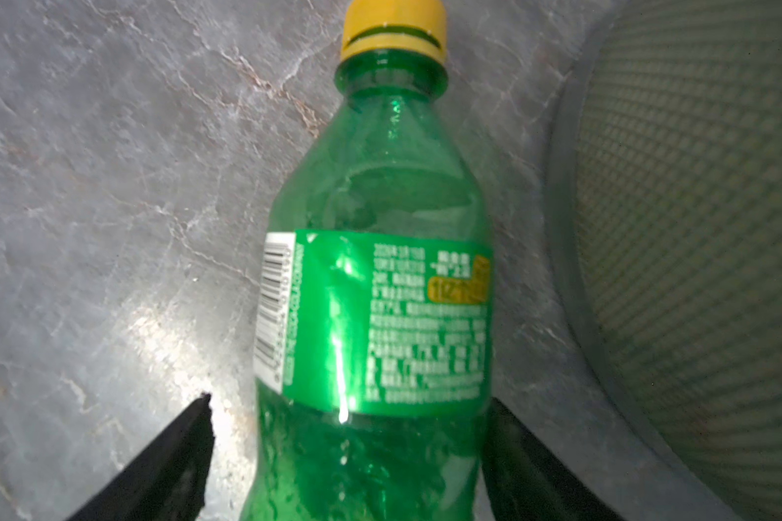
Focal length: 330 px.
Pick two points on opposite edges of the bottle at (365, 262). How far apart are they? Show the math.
Physical span ≈ 5.1 cm
Edges: (263, 253), (490, 273)
Span in the image = √((490 − 263)² + (273 − 253)²) = 228 px
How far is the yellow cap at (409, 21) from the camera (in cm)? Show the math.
Physical span ≈ 2.7 cm
Edges: (345, 20), (446, 23)
Span in the image = √((446 − 345)² + (23 − 20)²) = 101 px
Distance from the camera = focal length × physical span ÷ span in the image = 330 × 2.7 ÷ 101 = 8.8 cm
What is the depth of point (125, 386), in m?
0.123
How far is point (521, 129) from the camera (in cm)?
12.8
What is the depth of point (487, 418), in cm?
8.4
